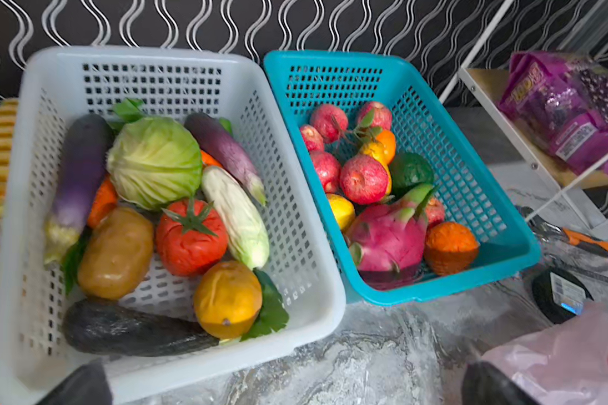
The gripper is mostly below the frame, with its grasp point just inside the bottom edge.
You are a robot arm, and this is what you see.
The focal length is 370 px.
fingertip plane to the brown potato: 22 cm.
fingertip plane to the round orange vegetable: 19 cm.
fingertip plane to the red tomato: 24 cm.
fingertip plane to the green cabbage: 29 cm.
the green cabbage left/right of gripper: Left.
lateral move to align with the red tomato: 9 cm left.
lateral correction for the round orange vegetable: Left.
